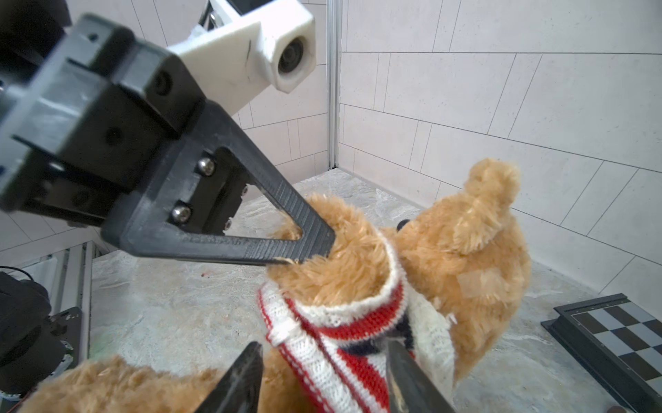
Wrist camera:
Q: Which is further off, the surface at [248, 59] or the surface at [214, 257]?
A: The surface at [248, 59]
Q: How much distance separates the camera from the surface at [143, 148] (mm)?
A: 91 mm
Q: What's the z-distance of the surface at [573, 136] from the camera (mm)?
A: 390 mm
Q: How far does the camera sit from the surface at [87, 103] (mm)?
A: 72 mm
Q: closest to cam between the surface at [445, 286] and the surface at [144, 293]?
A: The surface at [445, 286]
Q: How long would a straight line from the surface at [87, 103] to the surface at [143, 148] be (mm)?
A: 21 mm
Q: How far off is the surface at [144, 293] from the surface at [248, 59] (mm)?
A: 468 mm
